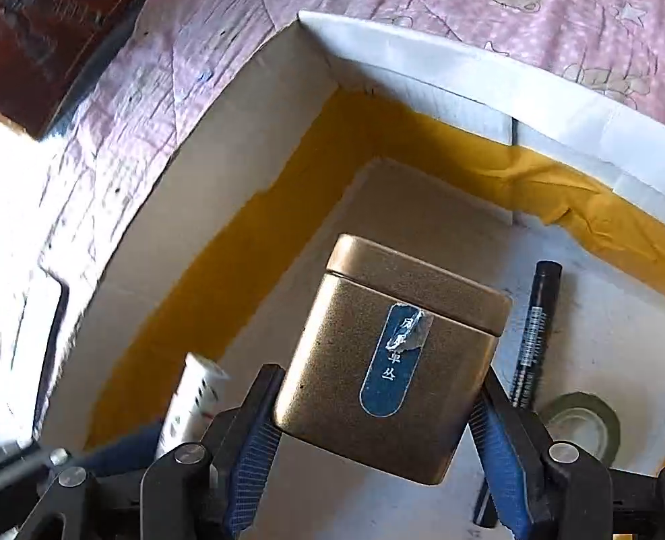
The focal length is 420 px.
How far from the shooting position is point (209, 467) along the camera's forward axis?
0.250 feet

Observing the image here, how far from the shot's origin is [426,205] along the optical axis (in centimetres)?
22.4

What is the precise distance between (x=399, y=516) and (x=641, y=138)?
0.20m

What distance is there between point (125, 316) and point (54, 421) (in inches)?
2.41

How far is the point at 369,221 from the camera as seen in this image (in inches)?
9.25

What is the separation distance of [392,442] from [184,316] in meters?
0.12

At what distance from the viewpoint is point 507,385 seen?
0.604 ft

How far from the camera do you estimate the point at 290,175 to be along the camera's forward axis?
0.19m

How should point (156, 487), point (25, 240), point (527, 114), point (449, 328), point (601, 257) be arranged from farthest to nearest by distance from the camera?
point (25, 240) > point (601, 257) > point (527, 114) > point (449, 328) > point (156, 487)

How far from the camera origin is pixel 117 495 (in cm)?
6.9

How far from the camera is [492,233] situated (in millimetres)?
205

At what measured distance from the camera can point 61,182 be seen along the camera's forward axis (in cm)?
41.1

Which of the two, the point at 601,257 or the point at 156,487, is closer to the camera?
the point at 156,487

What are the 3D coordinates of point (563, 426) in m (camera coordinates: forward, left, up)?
(0.164, -0.107, -0.075)

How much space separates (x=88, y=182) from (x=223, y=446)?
401 mm

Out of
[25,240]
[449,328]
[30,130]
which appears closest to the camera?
[449,328]

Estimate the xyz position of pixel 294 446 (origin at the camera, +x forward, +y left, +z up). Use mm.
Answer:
(219, 23, -99)

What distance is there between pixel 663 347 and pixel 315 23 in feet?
0.71

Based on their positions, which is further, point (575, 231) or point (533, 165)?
point (575, 231)

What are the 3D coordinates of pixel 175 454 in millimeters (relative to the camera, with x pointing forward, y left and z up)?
(78, 34, -39)

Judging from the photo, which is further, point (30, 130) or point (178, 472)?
point (30, 130)

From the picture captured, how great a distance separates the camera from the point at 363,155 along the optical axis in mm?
228

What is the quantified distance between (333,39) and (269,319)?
0.511 feet
